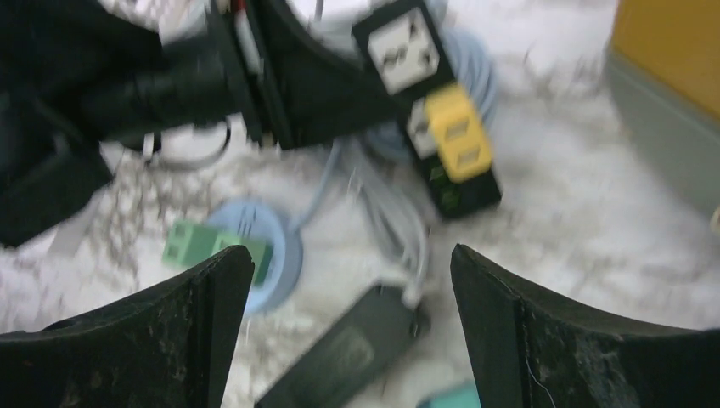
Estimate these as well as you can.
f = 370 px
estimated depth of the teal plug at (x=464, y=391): 26 cm.
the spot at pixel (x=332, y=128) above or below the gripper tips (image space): Above.
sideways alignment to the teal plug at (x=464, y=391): 8 cm to the right.
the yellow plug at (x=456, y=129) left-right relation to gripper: Right.
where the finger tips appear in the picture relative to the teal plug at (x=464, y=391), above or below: Above.
